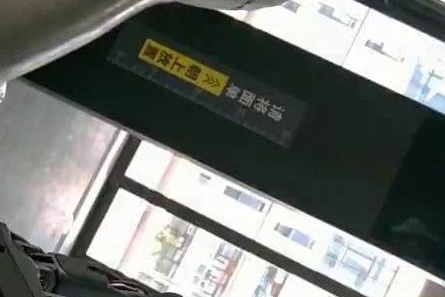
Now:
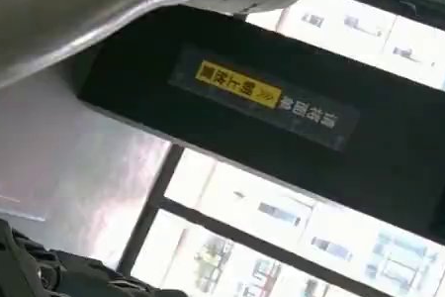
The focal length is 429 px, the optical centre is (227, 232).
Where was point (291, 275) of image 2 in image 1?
[252, 260]
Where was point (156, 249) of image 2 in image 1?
[115, 229]
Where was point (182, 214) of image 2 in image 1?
[142, 195]
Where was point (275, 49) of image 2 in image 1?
[223, 31]
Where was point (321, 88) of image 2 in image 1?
[271, 79]
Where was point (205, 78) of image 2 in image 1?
[148, 58]
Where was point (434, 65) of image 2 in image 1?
[403, 61]
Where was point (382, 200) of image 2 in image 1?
[326, 201]
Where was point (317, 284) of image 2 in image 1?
[278, 270]
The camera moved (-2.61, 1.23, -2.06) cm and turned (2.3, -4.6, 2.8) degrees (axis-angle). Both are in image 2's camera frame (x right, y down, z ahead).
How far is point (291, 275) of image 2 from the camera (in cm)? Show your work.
In image 1: (252, 260)
Lens distortion: small
Corrected for the turn = (252, 260) rotated by (-2.3, 4.6, -2.8) degrees = (289, 276)
Parallax in x = 289 - 291 = -2 px, too small to triangulate
Estimated depth ≈ 258.6 cm
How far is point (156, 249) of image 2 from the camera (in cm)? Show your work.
In image 1: (115, 229)
Lens distortion: small
Corrected for the turn = (115, 229) rotated by (-2.3, 4.6, -2.8) degrees = (151, 251)
Parallax in x = 151 - 156 = -5 px, too small to triangulate
Estimated depth ≈ 271.0 cm
